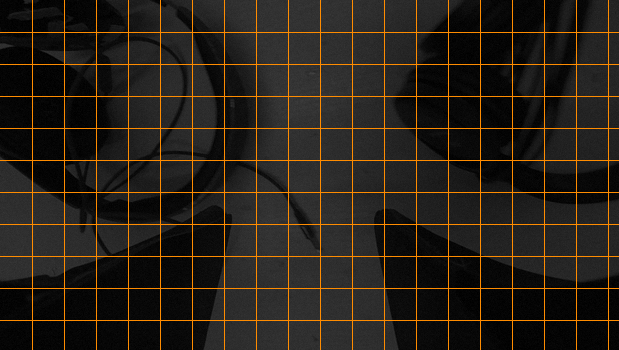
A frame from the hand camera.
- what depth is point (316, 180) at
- roughly 24.4 cm
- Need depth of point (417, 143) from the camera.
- roughly 22.1 cm
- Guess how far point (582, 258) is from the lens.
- roughly 20.9 cm
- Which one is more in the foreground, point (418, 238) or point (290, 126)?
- point (418, 238)
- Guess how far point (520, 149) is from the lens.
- roughly 15.8 cm
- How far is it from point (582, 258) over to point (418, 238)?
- roughly 18.8 cm
